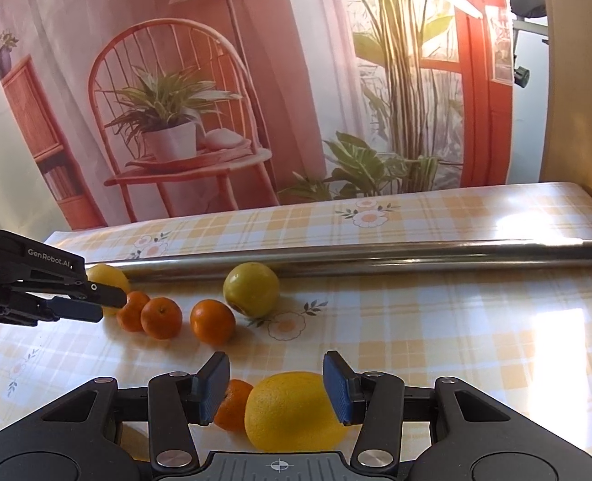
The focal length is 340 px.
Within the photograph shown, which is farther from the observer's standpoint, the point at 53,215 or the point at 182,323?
the point at 53,215

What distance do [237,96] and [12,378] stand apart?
61.1 centimetres

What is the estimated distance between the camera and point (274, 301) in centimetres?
27.2

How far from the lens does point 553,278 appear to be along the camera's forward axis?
0.812ft

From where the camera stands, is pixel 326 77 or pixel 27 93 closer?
pixel 326 77

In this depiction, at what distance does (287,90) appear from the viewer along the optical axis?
24.23 inches

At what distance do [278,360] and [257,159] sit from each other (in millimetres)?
545

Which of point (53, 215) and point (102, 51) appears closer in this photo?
point (102, 51)

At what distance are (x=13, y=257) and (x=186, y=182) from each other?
65.5 cm

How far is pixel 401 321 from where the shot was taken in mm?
254

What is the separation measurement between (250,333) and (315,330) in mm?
54

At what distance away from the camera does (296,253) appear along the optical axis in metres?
0.303

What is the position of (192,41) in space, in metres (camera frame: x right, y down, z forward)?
(-0.193, -0.394, 0.566)

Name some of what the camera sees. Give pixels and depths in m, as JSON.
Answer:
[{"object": "printed backdrop", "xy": [246, 96], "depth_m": 0.634}]

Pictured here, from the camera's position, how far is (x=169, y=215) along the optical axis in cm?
85.9

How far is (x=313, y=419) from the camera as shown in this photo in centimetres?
16.1

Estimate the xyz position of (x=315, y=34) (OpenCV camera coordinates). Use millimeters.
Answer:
(40, -369, 532)

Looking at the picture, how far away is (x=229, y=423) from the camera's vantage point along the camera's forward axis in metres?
0.195
